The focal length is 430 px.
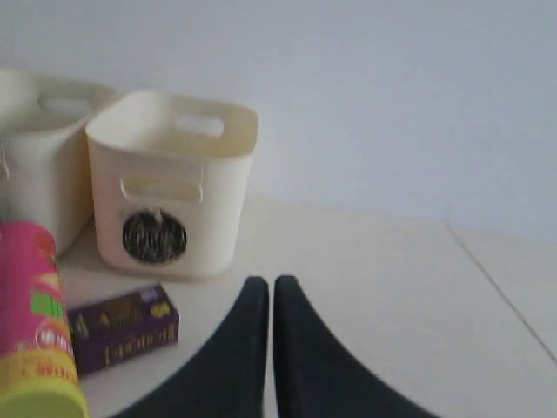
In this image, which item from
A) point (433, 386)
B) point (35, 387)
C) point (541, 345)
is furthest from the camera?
point (541, 345)

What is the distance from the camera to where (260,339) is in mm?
83

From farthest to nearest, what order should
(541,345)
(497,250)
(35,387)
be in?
(497,250) → (541,345) → (35,387)

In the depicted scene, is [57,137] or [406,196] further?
[406,196]

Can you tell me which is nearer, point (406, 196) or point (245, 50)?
point (245, 50)

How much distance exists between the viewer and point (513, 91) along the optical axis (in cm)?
63.9

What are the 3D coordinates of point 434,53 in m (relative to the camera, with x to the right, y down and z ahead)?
(0.224, -0.194, 0.614)

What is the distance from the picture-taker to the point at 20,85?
599 mm

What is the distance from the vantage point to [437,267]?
1.974 ft

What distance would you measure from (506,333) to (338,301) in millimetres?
194

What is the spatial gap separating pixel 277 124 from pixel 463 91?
0.915 ft

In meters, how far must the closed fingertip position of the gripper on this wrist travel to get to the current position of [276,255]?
0.446

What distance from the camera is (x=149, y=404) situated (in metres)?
0.062

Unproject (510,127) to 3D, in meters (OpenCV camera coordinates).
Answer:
(0.358, -0.096, 0.663)

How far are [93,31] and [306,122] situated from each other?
324 millimetres

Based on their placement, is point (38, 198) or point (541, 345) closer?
point (38, 198)

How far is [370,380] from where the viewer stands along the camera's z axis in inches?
2.77

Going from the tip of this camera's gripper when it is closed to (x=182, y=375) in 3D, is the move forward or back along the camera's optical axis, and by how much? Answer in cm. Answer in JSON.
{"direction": "back", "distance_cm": 5.0}

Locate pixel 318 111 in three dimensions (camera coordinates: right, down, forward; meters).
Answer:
(0.062, -0.120, 0.647)

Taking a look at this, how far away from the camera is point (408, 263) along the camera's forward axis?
0.602 m

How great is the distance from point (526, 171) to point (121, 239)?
0.619m

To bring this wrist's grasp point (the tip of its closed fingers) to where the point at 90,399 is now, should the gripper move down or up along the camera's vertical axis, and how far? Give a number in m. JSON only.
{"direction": "down", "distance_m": 0.131}

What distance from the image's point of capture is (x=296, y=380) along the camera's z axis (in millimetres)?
70

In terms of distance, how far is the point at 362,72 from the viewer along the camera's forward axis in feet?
2.046

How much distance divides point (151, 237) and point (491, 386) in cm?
36.9

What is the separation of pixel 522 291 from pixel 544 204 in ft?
0.699

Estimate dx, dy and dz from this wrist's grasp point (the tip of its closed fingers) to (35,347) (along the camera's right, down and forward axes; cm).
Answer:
(-16.1, 7.3, 16.9)
